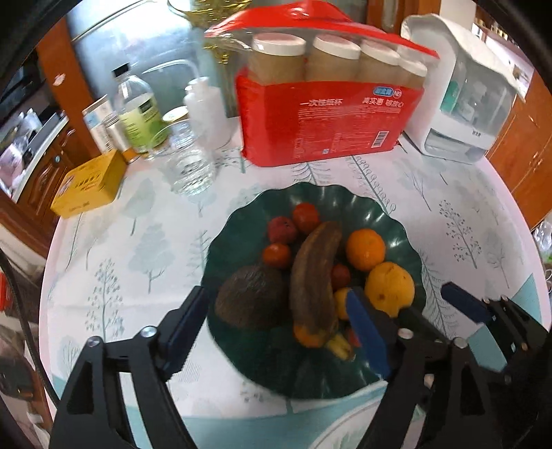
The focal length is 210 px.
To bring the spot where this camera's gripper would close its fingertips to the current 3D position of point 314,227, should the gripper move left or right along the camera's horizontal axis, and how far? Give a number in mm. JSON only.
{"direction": "right", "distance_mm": 44}

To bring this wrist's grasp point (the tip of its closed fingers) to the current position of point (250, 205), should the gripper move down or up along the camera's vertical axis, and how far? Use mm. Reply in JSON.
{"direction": "up", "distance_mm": 68}

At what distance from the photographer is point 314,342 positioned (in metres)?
0.168

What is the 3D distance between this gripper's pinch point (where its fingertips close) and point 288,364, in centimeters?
10.0

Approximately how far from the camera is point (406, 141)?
0.352 meters

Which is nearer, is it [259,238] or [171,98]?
[259,238]

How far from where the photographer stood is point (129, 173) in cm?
32.9

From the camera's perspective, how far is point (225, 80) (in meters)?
0.348

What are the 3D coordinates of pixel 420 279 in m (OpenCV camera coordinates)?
(0.164, 0.051, 0.194)

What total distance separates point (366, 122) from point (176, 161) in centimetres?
26.7

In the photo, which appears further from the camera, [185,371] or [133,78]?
[133,78]

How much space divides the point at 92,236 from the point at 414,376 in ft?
1.373

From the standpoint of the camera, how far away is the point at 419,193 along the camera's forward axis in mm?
286

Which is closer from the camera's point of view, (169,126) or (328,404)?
(328,404)

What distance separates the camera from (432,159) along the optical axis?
1.089ft

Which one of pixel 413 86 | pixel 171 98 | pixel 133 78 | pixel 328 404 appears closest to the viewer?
pixel 328 404

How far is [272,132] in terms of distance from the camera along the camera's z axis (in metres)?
0.245

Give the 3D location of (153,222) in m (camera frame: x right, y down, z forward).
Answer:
(-0.176, -0.016, 0.270)

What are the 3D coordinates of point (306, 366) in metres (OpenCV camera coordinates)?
(0.031, 0.127, 0.174)

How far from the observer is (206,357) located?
0.614 feet

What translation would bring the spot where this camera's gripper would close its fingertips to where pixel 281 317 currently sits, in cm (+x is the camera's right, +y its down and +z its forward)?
(0.6, 3.9, 4.6)

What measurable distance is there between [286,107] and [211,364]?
0.290 m

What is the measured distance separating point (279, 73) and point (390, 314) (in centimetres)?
25.6

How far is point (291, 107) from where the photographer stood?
8.28 inches

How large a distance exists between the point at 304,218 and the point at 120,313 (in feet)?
0.854

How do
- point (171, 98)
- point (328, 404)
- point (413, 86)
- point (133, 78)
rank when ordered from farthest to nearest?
point (171, 98) > point (133, 78) > point (413, 86) > point (328, 404)

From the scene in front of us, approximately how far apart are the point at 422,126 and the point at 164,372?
0.465 metres
